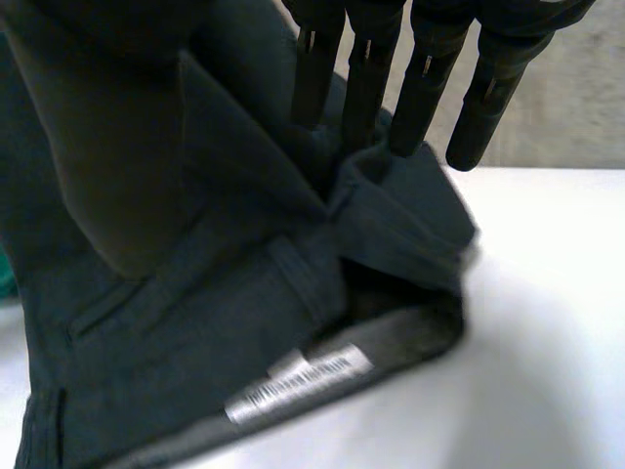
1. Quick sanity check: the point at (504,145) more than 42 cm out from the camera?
yep
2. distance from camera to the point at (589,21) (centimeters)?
43.1 cm
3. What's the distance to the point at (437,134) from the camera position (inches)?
22.7 in
